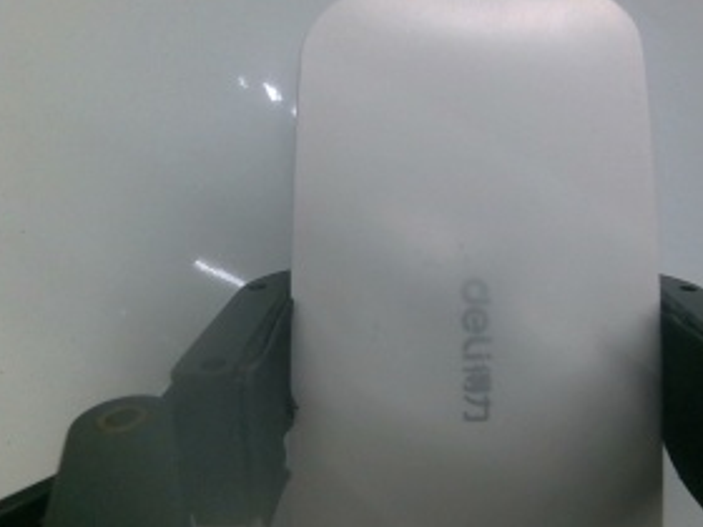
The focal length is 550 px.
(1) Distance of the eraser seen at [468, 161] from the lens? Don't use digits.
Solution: Nine centimetres.
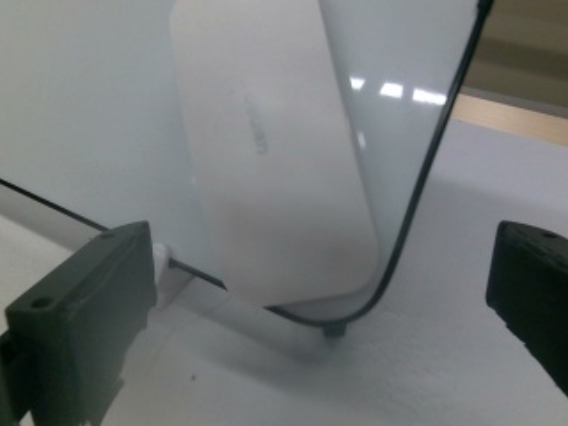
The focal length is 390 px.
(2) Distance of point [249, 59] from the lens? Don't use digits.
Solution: Fifteen centimetres.
